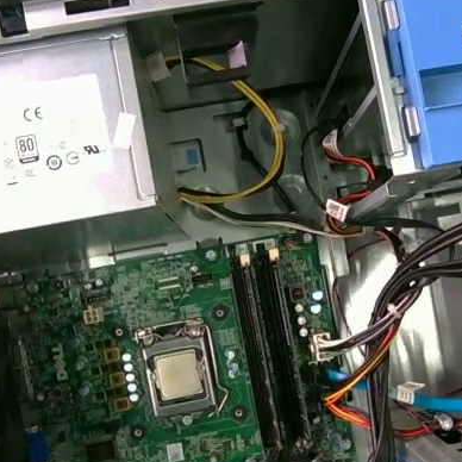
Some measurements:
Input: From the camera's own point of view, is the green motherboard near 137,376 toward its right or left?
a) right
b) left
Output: b
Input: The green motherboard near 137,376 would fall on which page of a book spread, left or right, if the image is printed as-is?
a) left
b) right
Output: a
